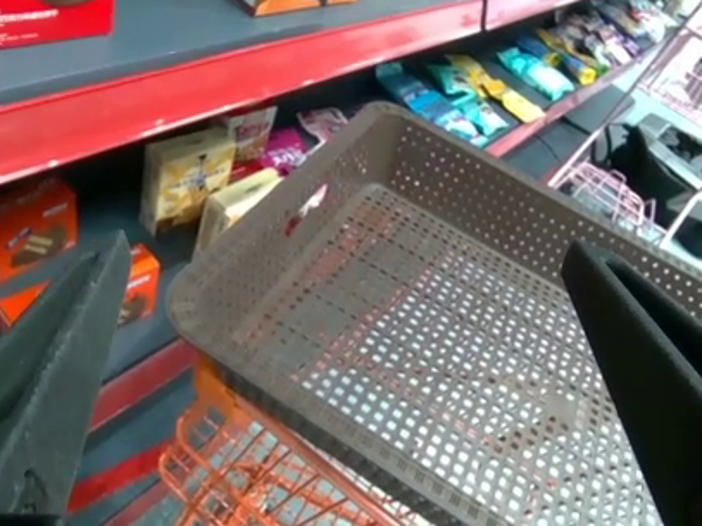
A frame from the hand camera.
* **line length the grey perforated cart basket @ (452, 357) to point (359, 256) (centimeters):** 12
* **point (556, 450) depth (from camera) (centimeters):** 44
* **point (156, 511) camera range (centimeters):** 101
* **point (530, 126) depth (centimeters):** 140
